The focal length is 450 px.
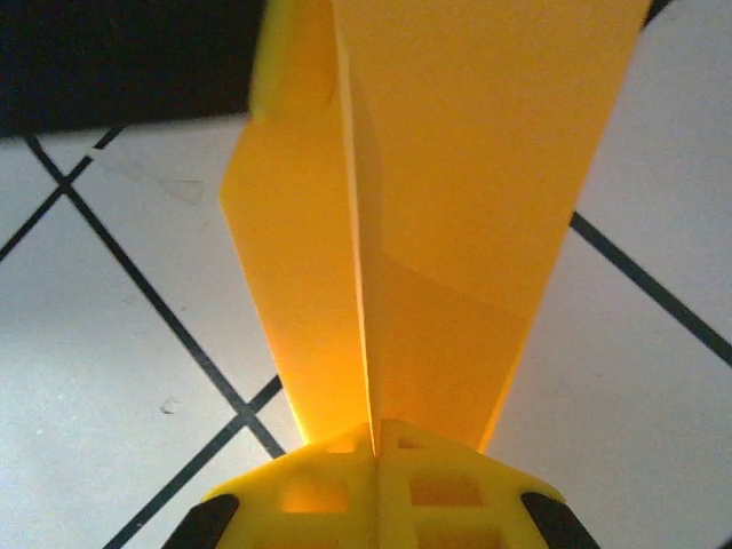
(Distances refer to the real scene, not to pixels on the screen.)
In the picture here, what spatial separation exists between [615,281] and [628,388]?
0.085ft

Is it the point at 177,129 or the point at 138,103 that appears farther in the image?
the point at 177,129

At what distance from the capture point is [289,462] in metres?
0.073

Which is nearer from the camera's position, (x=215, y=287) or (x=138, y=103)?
(x=138, y=103)

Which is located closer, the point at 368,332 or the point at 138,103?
the point at 138,103

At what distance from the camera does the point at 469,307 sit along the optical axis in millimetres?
118

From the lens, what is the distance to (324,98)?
0.434 feet

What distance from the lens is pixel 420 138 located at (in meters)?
0.124

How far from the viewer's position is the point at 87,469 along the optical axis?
0.452 ft

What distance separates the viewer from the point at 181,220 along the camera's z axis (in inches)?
5.49

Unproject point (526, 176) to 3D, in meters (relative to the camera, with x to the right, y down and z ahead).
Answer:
(0.042, -0.027, 0.118)

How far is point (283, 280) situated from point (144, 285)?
0.046 m

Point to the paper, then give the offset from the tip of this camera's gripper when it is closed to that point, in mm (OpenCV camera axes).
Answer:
(458,172), offset (23, -63, 28)

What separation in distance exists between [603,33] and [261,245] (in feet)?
0.356

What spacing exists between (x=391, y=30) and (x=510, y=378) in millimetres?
102

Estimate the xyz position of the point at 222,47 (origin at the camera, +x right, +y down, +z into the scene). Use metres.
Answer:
(-0.021, -0.034, 0.066)

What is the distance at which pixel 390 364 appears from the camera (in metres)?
0.120

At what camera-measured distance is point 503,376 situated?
11.4cm
